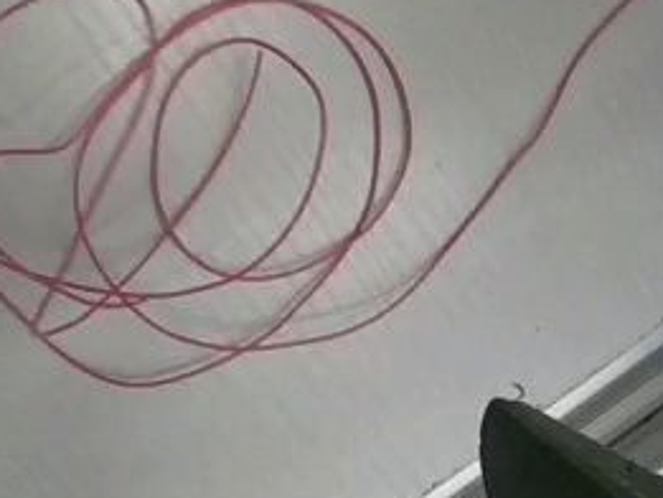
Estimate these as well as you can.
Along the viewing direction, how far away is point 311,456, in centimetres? 27.8
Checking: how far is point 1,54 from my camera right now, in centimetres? 22.9
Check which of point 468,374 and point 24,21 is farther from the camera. point 468,374
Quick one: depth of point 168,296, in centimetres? 25.4
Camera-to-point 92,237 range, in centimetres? 24.5
